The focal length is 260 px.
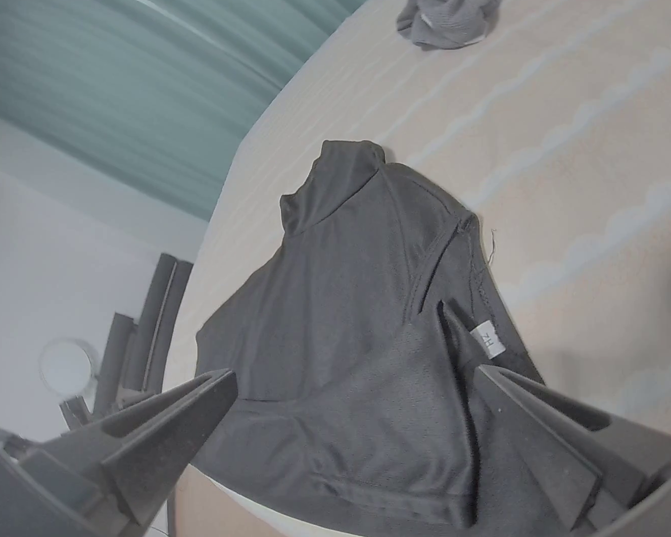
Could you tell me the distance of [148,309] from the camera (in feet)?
6.32

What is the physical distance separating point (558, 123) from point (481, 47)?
15.6 centimetres

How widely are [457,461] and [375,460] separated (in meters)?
0.05

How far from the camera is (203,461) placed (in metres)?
0.34

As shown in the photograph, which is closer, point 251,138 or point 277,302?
point 277,302

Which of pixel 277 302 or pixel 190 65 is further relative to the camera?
pixel 190 65

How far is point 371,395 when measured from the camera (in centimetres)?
16.6

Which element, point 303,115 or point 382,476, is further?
point 303,115

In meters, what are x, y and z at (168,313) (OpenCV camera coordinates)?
(-1.410, 0.403, 1.999)

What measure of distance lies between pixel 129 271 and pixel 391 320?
2.54 m

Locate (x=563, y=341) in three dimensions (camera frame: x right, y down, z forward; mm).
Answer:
(113, 39, 102)

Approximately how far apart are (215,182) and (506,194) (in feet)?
8.04

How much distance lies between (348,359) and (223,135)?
2028mm

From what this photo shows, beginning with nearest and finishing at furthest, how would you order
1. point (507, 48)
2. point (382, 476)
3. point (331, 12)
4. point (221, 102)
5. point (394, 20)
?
point (382, 476)
point (507, 48)
point (394, 20)
point (331, 12)
point (221, 102)

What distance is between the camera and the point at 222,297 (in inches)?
21.31

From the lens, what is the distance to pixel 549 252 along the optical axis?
119mm

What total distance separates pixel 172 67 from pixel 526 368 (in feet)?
6.74

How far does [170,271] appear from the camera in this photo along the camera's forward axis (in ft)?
6.98

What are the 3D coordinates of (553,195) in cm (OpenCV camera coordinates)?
(13.1, -4.2, 12.3)

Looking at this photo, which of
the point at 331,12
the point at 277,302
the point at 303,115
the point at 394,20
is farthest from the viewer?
the point at 331,12

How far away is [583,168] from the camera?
0.11m

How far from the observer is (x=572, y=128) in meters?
0.12

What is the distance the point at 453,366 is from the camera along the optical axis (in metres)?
0.13
